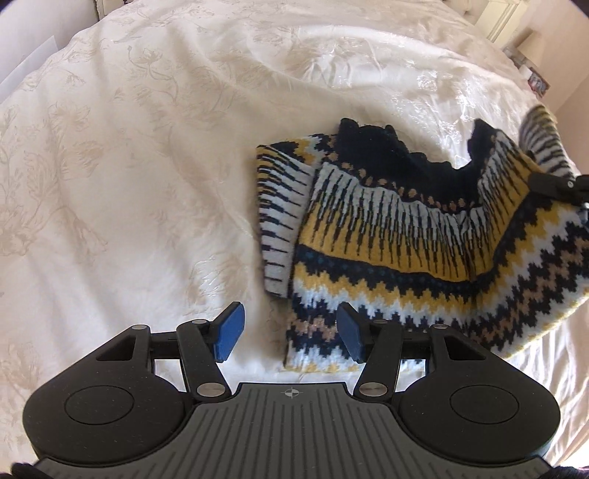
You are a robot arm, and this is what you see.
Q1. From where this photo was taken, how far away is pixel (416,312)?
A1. Around 227 millimeters.

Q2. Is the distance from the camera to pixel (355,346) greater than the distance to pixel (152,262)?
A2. no

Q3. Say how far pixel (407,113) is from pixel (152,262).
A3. ~391 millimeters

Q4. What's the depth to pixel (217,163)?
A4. Pixel (217,163) sits about 248 millimeters away.

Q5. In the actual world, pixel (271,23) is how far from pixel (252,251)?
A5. I get 497 millimeters.

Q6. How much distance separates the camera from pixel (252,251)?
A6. The camera is 229 millimeters from pixel (252,251).

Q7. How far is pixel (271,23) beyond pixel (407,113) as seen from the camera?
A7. 67 millimeters farther.

